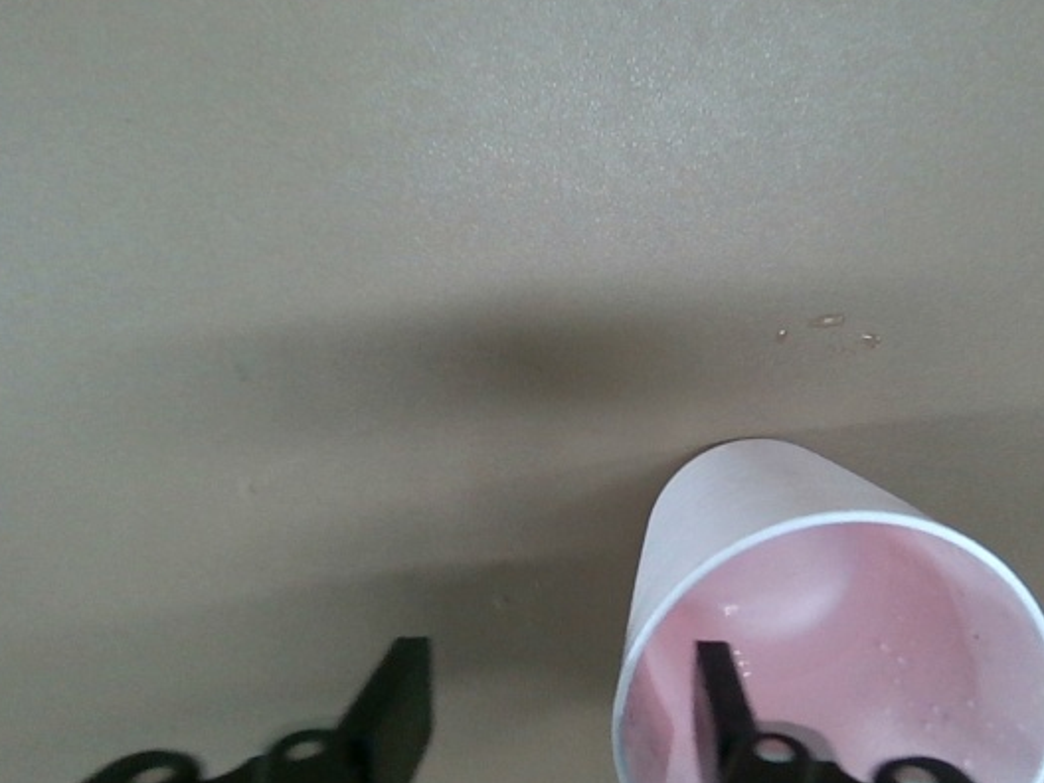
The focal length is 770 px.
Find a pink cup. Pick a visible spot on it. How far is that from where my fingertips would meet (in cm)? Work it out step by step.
Where the fingertips would meet: at (561, 680), depth ≈ 16.4 cm
Pink cup: at (882, 633), depth ≈ 17.3 cm
Ahead = object depth - fingertip depth = 17.3 - 16.4 = 0.9 cm
Right of the fingertips ≈ 7.2 cm
Down from the fingertips ≈ -0.7 cm
Distance = √(ahead² + right² + down²) = √(0.9² + 7.2² + (-0.7)²) = 7.3 cm
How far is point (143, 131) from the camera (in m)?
0.183
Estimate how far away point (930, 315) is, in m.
0.194
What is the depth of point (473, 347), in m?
0.194
